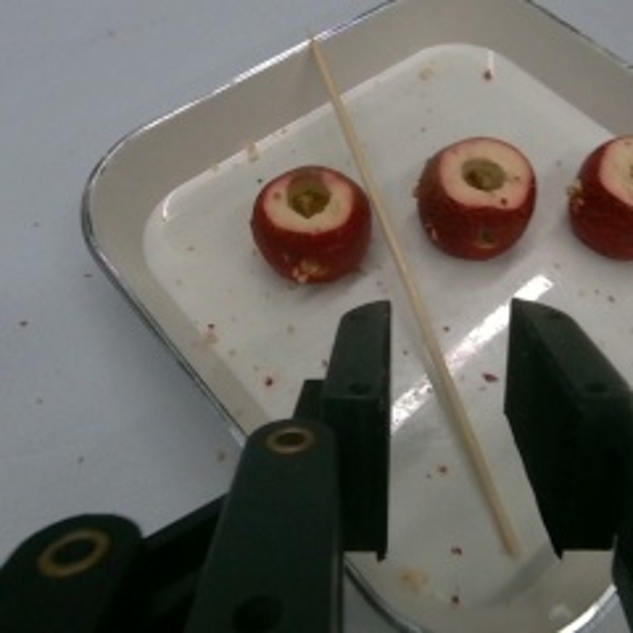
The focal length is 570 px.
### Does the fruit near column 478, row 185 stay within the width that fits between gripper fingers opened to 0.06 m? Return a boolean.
true

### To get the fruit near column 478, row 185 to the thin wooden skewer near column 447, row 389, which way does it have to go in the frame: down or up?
down

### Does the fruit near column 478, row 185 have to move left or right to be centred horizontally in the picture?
left

